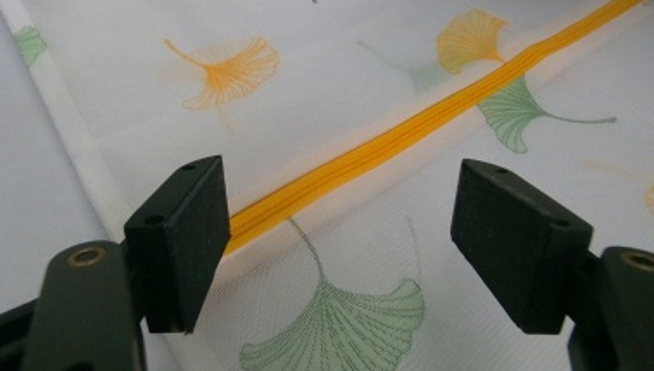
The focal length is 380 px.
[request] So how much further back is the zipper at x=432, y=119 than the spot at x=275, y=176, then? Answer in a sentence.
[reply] From the viewpoint, the zipper at x=432, y=119 is farther than the spot at x=275, y=176 by approximately 0.9 inches.
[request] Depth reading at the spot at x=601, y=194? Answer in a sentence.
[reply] The picture puts the spot at x=601, y=194 at a depth of 6.0 inches.
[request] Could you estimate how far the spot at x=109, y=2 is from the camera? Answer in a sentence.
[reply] The estimated depth of the spot at x=109, y=2 from the camera is 8.0 inches.
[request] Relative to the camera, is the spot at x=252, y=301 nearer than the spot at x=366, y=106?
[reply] yes
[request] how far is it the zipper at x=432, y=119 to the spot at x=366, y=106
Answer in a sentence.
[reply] As the crow flies, the zipper at x=432, y=119 to the spot at x=366, y=106 is 1.2 inches.
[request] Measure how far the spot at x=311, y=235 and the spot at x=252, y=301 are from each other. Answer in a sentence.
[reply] The 3D distance between the spot at x=311, y=235 and the spot at x=252, y=301 comes to 1.2 inches.
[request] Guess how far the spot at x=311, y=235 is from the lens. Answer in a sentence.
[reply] From the lens, the spot at x=311, y=235 is about 5.3 inches away.
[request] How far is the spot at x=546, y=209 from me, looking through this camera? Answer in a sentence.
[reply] The z-distance from the camera to the spot at x=546, y=209 is 3.0 inches.
